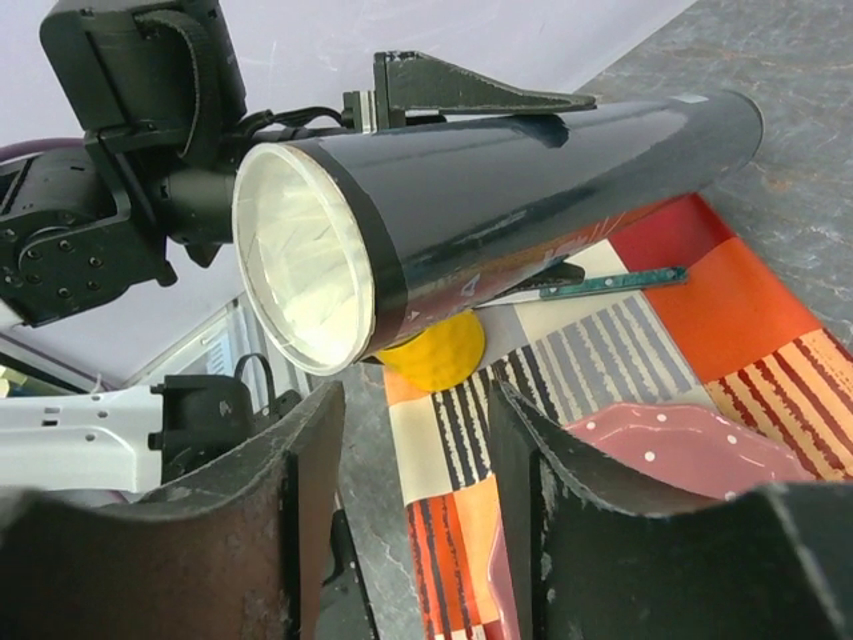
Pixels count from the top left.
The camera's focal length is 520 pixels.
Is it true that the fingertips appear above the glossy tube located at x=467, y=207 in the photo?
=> No.
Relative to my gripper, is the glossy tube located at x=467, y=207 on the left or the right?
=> Right.
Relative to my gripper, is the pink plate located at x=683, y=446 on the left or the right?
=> Right.
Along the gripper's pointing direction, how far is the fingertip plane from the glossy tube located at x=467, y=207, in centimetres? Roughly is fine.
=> 5 cm.
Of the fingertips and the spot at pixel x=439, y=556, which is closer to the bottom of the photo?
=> The spot at pixel x=439, y=556.
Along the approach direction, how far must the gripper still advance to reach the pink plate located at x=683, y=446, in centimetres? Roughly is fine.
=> 7 cm.
